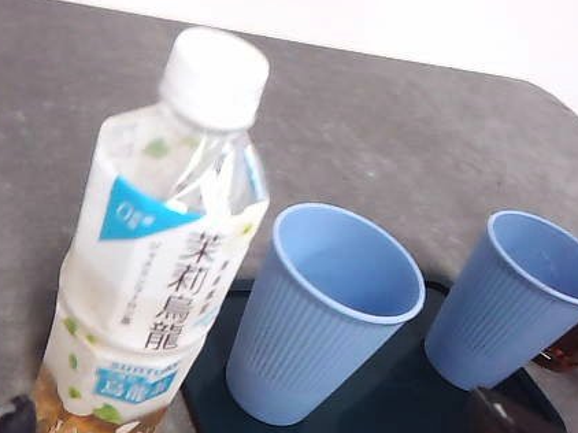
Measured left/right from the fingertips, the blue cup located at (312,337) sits 2.7 cm to the right.
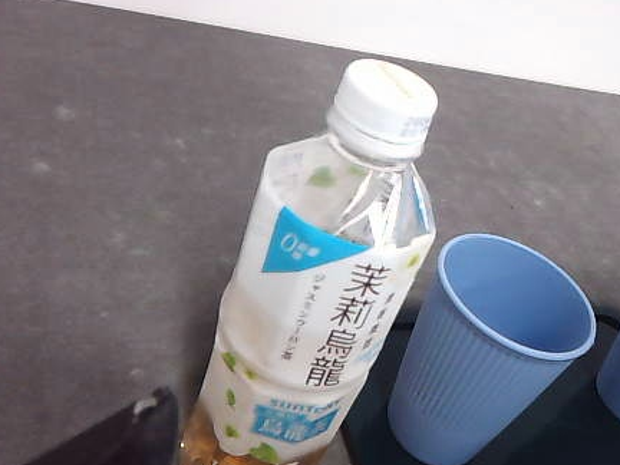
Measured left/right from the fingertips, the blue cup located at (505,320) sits 5.4 cm to the right.
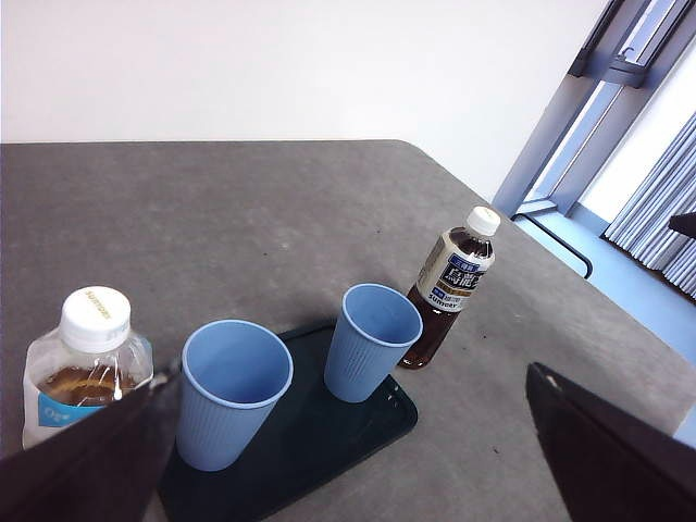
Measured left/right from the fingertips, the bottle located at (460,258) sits 10.7 cm to the right.
